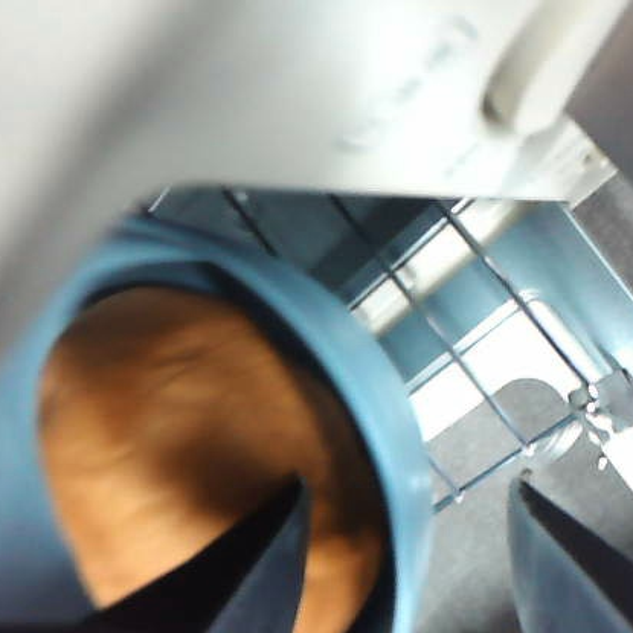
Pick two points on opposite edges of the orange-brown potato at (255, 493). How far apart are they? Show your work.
True size ≈ 7.3 cm
Endpoints: (40, 402), (385, 548)
Size in the image = √((385 − 40)² + (548 − 402)²) = 375 px
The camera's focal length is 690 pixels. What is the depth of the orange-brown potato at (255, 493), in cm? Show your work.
Depth = focal length × true size / size in the image = 690 × 7.3 / 375 = 13.4 cm
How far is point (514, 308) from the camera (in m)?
0.198
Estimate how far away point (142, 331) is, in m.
0.135
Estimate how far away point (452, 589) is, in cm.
26.8
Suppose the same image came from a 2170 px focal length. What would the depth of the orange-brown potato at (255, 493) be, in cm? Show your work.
Depth = focal length × true size / size in the image = 2170 × 7.3 / 375 = 42.2 cm
